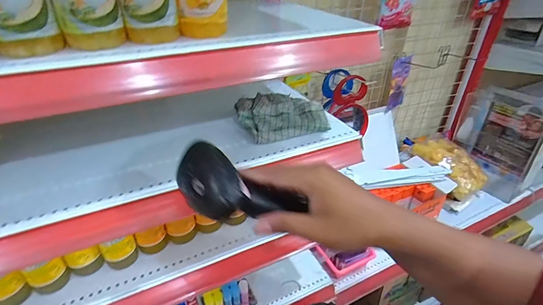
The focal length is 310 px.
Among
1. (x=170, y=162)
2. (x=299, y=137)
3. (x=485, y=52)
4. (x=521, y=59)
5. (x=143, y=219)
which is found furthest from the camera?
(x=485, y=52)

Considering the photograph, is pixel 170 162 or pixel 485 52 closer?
pixel 170 162

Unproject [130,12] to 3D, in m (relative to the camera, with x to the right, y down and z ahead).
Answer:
(-0.151, -0.150, 0.333)

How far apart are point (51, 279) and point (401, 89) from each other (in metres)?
1.057

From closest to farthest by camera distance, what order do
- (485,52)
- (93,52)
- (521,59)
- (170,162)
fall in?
(93,52), (170,162), (521,59), (485,52)

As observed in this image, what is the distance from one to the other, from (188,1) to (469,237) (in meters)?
0.411

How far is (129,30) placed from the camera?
1.144ft

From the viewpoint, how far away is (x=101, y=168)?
0.463 meters

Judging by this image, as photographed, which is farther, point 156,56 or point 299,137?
point 299,137

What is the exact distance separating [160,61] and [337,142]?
0.310m

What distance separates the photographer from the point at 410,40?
1005mm

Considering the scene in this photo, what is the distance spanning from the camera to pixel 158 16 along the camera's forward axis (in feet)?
1.112

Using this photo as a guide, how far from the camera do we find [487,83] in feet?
3.832

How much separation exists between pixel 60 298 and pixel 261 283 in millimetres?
415

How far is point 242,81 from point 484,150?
1.145m

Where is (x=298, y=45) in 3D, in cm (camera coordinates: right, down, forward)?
(3.3, -13.1, 38.0)

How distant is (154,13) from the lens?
13.20 inches

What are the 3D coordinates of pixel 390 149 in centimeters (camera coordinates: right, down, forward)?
(41.3, -0.9, 108.5)

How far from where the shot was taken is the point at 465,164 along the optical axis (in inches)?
40.96

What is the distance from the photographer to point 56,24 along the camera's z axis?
31.2 centimetres

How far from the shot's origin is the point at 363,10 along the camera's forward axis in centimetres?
87.0

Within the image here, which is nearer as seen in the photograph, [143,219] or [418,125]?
[143,219]

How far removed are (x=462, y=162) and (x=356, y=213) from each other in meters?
0.941
